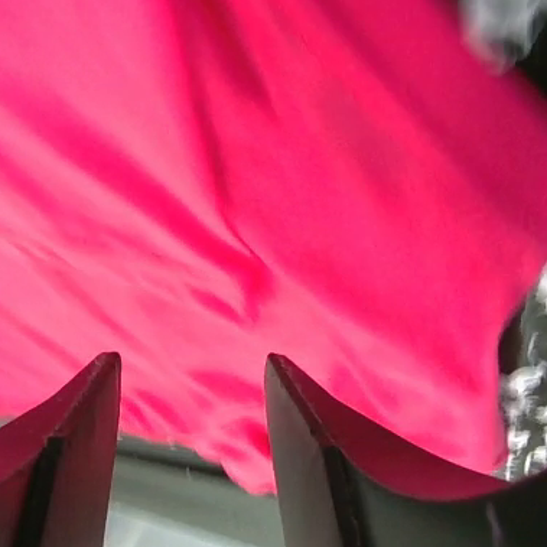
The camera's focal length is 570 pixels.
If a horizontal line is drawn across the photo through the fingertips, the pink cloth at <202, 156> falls above it.
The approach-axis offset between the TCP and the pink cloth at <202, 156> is 6.3 cm.
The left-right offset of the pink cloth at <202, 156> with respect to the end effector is 0.4 cm right.
